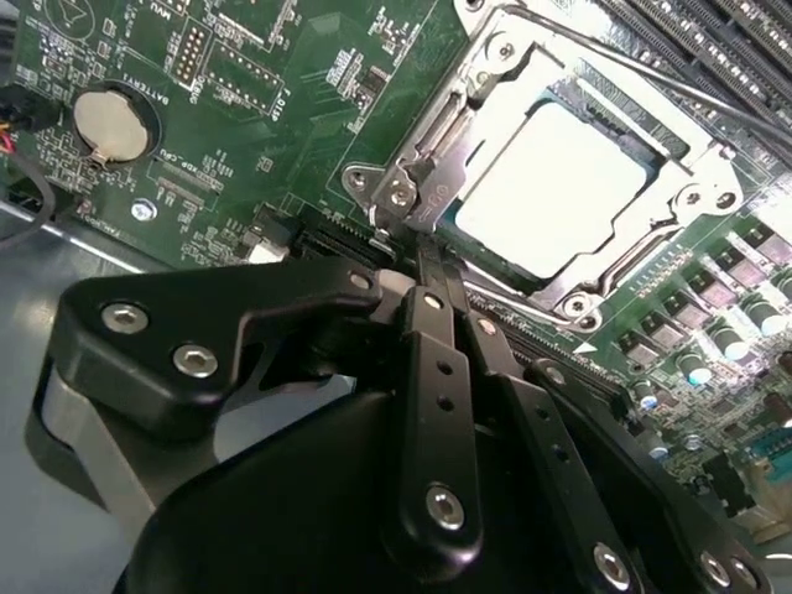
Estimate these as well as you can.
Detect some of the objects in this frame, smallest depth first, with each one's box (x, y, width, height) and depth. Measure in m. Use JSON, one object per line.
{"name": "silver screw", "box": [426, 486, 39, 45], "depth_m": 0.063}
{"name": "silver screw", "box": [593, 543, 38, 49], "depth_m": 0.065}
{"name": "silver screw", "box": [173, 344, 45, 35], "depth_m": 0.070}
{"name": "silver screw", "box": [101, 303, 47, 31], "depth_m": 0.070}
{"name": "silver screw", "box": [699, 551, 32, 37], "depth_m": 0.077}
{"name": "silver screw", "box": [731, 558, 29, 31], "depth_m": 0.080}
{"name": "black memory slot", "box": [598, 0, 194, 167], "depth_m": 0.120}
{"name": "green motherboard", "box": [15, 0, 777, 480], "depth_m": 0.136}
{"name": "silver screw", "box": [391, 188, 19, 19], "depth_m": 0.143}
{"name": "silver screw", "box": [348, 171, 18, 20], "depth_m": 0.148}
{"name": "silver screw", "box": [131, 198, 26, 24], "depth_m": 0.154}
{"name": "silver screw", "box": [684, 434, 20, 18], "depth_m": 0.202}

